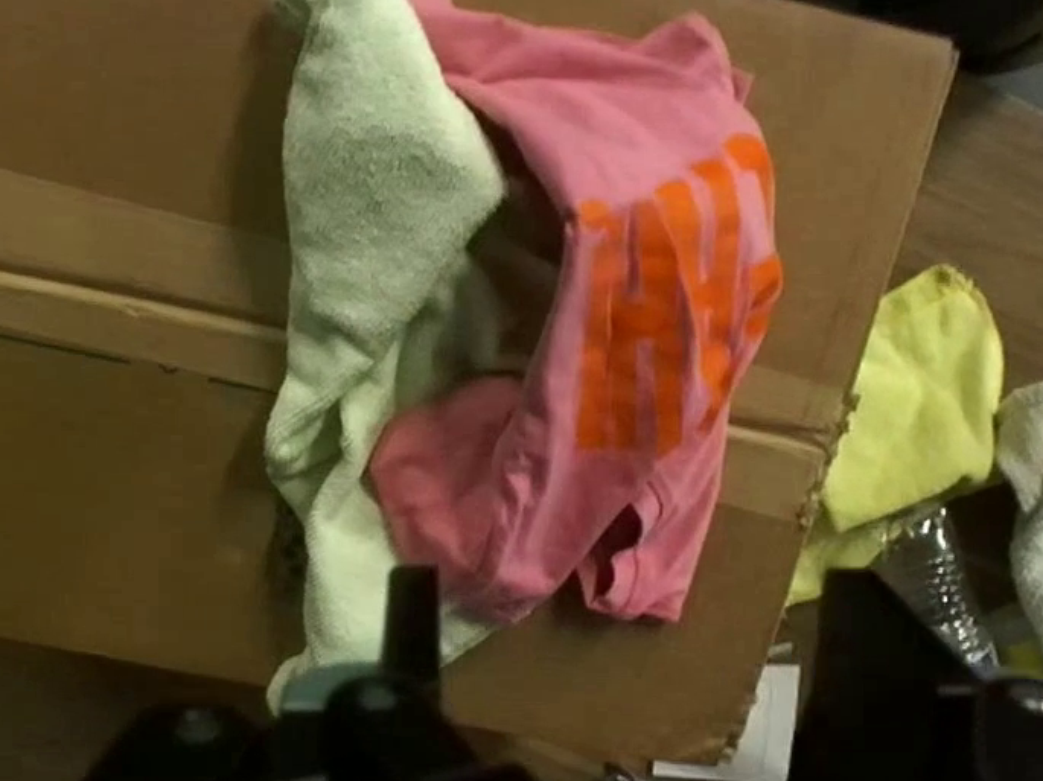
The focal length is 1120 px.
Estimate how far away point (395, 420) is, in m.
0.488
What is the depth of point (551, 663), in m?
0.553
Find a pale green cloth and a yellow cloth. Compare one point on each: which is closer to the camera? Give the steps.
Pale green cloth: pixel (396, 184), depth ≈ 42.5 cm
Yellow cloth: pixel (917, 446), depth ≈ 76.9 cm
Compare the depths: 42.5 < 76.9
Answer: pale green cloth
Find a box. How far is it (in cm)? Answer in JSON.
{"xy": [57, 271], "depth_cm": 49.1}
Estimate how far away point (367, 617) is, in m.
0.506
